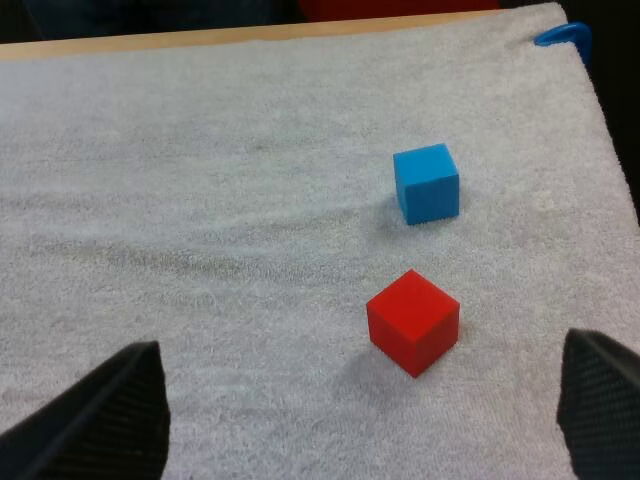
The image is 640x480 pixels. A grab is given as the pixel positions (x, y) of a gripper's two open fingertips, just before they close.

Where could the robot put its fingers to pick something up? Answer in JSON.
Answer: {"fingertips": [[393, 382], [472, 318]]}

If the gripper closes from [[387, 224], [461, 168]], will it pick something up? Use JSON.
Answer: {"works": true}

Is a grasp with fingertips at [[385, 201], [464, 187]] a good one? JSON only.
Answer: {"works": true}

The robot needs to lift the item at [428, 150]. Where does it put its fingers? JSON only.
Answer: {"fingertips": [[384, 201], [465, 187]]}

